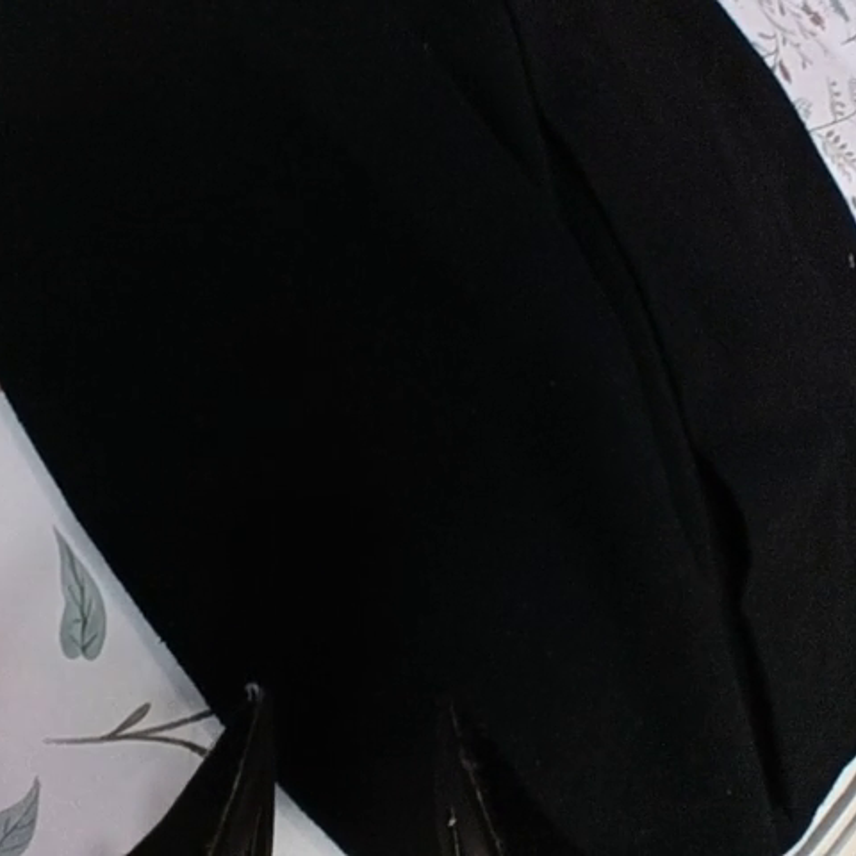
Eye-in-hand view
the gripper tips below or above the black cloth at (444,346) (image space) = below
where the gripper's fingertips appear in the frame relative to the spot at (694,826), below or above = above
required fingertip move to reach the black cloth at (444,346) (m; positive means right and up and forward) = (0.018, 0.047, 0.057)
